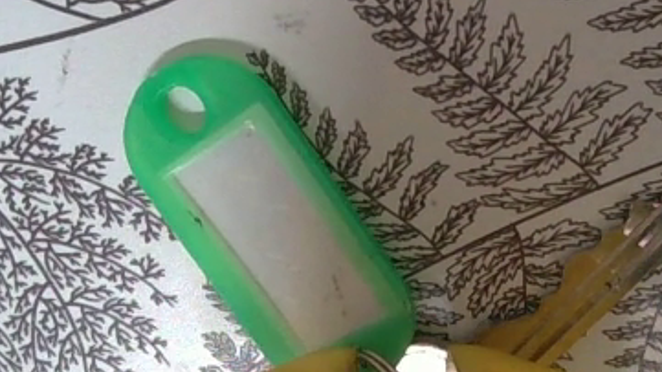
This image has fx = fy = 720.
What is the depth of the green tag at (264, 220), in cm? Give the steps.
Real size ~ 4.4 cm
Endpoints: (157, 69), (355, 347)
Size in the image = sqrt((355 - 157)**2 + (347 - 69)**2) = 341 px
Distance from the camera = focal length * real size / size in the image = 720 * 4.4 / 341 = 9.3 cm
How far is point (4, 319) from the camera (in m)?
0.10
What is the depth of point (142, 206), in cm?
9.6
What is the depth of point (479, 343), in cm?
9.5
